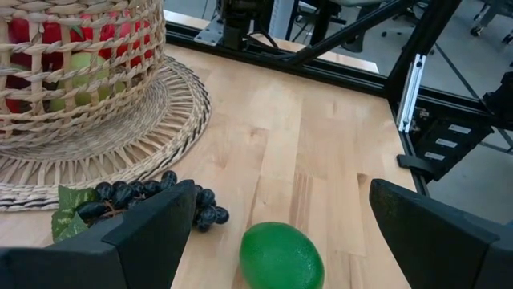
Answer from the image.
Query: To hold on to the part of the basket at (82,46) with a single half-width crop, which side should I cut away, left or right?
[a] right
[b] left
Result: [a]
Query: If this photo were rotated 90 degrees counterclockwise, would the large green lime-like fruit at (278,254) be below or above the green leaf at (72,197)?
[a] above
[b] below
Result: [a]
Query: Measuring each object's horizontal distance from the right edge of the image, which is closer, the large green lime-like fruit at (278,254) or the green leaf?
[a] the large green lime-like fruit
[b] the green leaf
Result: [a]
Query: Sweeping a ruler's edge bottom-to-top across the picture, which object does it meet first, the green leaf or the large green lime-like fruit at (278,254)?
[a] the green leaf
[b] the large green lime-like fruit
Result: [b]
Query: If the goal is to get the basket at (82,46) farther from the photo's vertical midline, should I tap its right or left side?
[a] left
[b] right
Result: [b]
